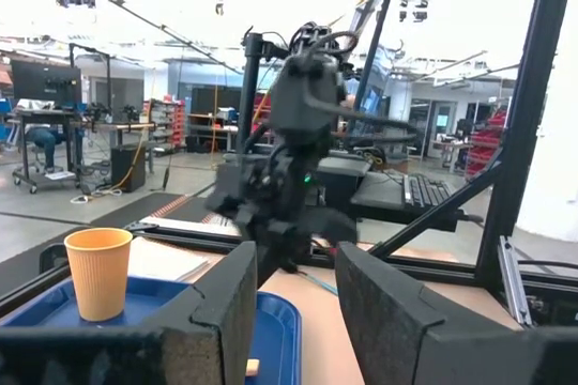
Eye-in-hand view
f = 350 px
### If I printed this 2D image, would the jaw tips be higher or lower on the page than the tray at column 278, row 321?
higher

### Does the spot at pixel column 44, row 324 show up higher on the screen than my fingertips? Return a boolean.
false

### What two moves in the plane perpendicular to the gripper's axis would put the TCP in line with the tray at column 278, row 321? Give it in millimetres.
right 9; down 304

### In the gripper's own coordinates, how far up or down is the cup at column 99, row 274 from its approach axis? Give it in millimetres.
down 203

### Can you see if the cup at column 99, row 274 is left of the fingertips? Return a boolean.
true

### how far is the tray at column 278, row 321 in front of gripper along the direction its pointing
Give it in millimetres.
331

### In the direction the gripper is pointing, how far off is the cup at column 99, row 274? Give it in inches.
11.9

